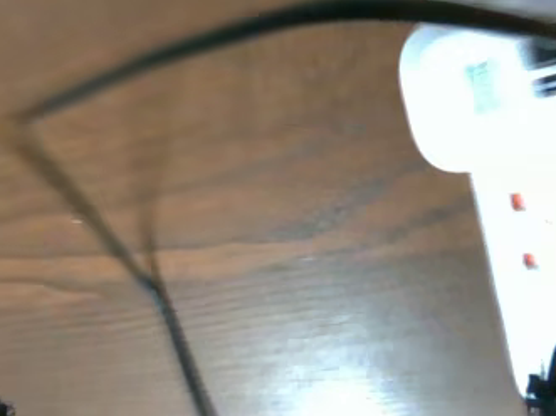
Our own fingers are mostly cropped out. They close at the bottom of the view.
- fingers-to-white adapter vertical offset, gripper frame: up: 0.028 m
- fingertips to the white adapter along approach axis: 0.090 m
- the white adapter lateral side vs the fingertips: right
